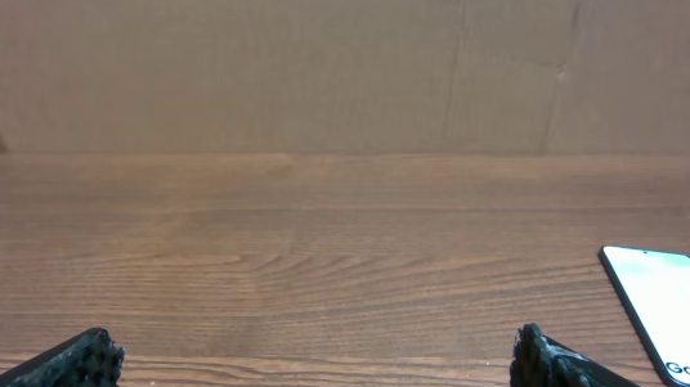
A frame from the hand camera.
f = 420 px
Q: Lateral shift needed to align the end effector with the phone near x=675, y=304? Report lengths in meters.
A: Maybe 0.282 meters right.
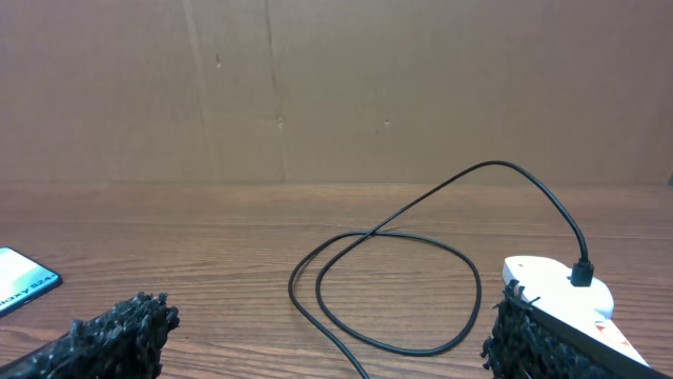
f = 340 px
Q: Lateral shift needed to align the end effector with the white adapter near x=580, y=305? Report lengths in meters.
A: Maybe 0.195 meters right.
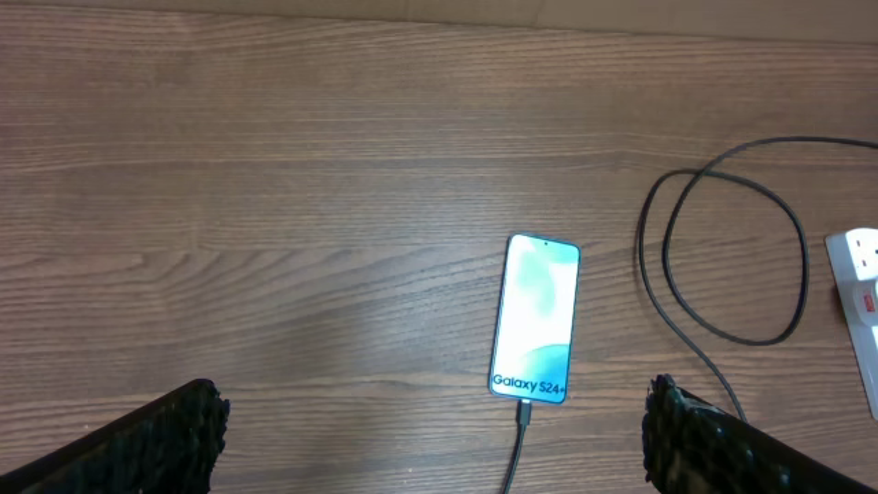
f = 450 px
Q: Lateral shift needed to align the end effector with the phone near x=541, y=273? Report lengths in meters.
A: Maybe 0.101 meters right.
